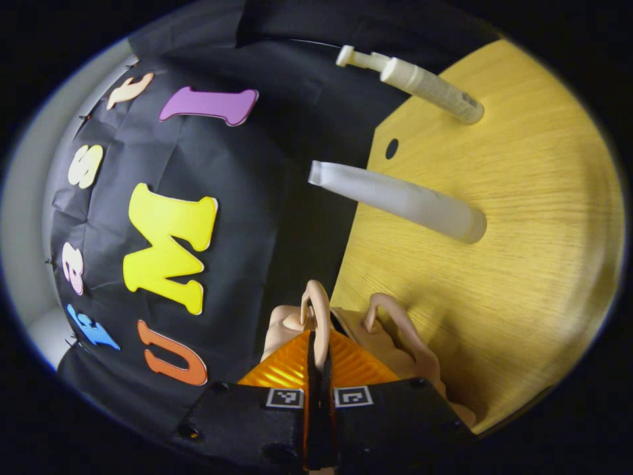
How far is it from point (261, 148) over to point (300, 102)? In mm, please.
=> 183 mm
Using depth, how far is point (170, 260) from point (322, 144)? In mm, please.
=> 506 mm
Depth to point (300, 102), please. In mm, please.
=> 441 mm
